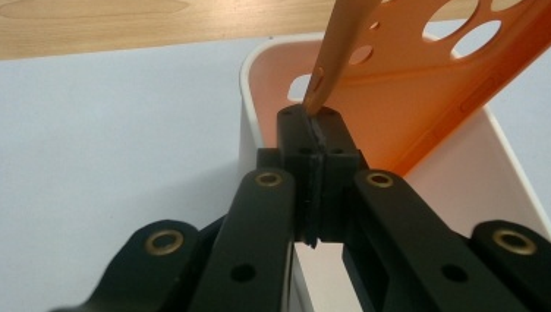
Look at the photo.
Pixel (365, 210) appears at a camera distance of 0.07 meters.
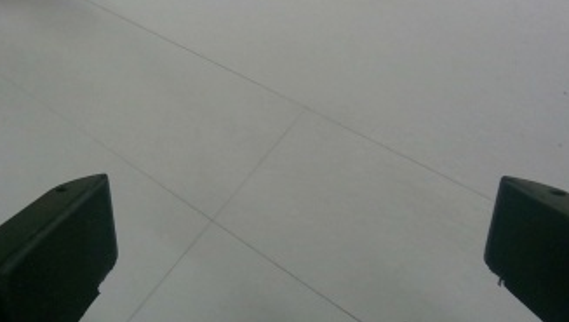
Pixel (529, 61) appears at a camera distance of 0.26 meters.
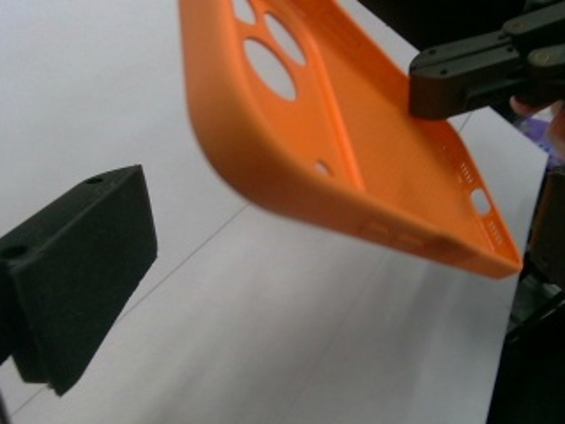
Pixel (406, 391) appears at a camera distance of 0.22 meters.
